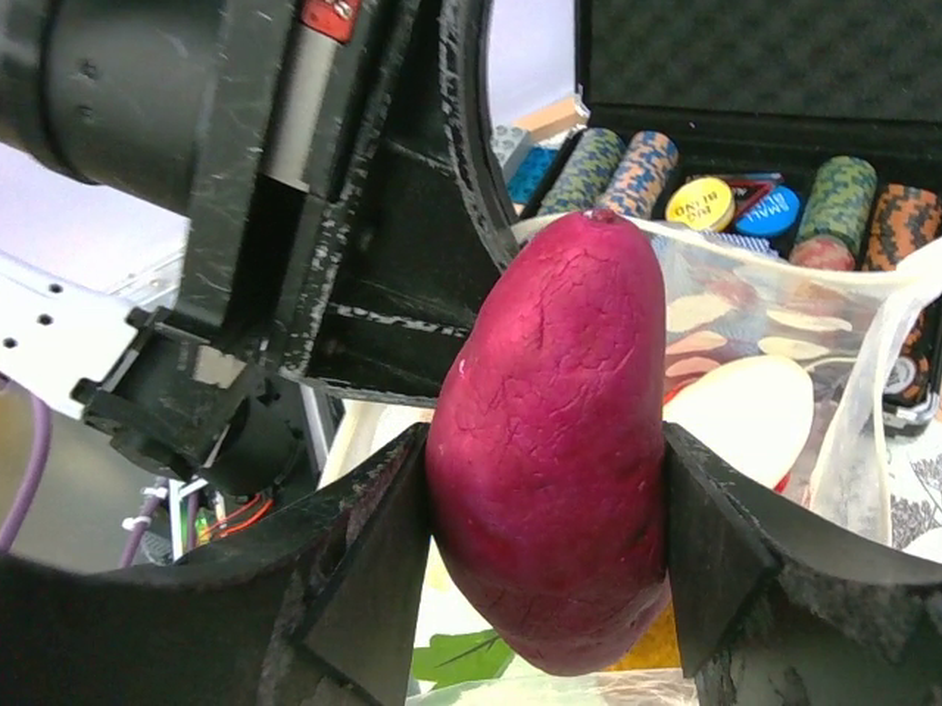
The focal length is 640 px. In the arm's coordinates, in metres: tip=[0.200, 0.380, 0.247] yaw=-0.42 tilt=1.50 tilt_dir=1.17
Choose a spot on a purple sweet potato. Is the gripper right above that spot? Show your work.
Purple sweet potato: pixel (545, 447)
Where the gripper would land: (666, 645)
Offset right in the image ≈ 0.010 m (as if seen from straight overhead; perspective puts the point's pixel left of the landing spot)
Offset up in the image ≈ -0.022 m (as if seen from straight overhead; perspective puts the point's pixel above the landing spot)
Image right, in the arm's axes = (cos(yaw), sin(yaw)) = (cos(-0.42), sin(-0.42)) = (0.913, -0.408)
Image up, in the arm's axes = (-sin(yaw), cos(yaw)) = (0.408, 0.913)
Move = offset right × image right + offset up × image up = 0.010 × (0.913, -0.408) + (-0.022) × (0.408, 0.913) = (0.000, -0.024) m
Goal = tip + move = (0.200, 0.380) + (0.000, -0.024) = (0.200, 0.356) m
Length of the move = √(0.000² + (-0.024)²) = 0.024 m
Lined up (within 0.02 m)? 0.024 ≥ 0.02, so no
